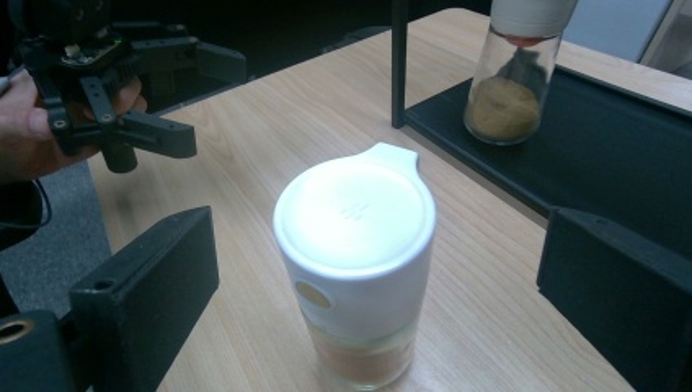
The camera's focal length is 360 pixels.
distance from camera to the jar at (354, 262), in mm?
138 mm
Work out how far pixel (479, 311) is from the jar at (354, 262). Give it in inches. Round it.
6 in
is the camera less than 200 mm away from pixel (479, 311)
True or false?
False
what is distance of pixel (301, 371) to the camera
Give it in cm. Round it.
23 cm
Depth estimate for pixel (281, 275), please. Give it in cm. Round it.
28 cm
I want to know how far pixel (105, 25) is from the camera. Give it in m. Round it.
0.28 m
